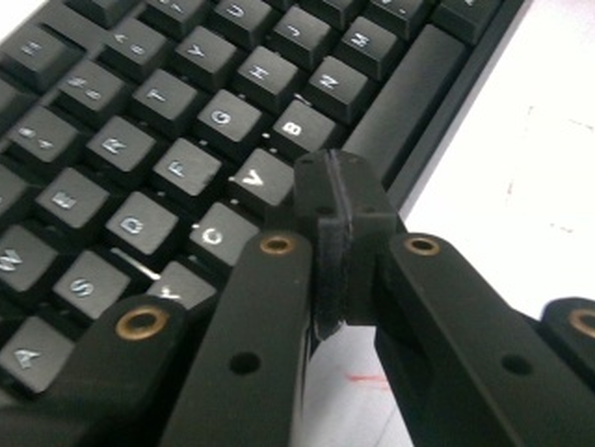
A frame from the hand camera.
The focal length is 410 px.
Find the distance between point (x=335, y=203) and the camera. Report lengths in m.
0.082 meters
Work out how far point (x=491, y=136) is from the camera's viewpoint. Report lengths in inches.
5.4 inches
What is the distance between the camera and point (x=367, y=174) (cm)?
9.1 centimeters
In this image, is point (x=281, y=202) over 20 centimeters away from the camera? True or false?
false
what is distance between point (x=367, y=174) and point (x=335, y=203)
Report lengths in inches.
0.6 inches
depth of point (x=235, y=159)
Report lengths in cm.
11.2 centimeters
